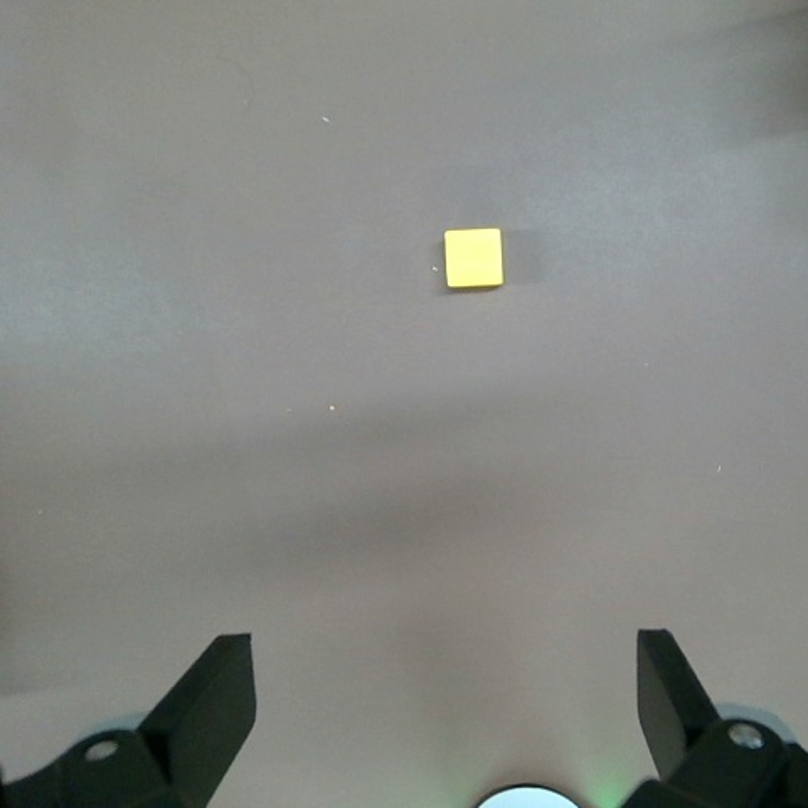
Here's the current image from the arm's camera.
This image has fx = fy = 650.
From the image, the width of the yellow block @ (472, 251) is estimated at 5 centimeters.
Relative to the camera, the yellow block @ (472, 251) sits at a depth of 58 centimeters.
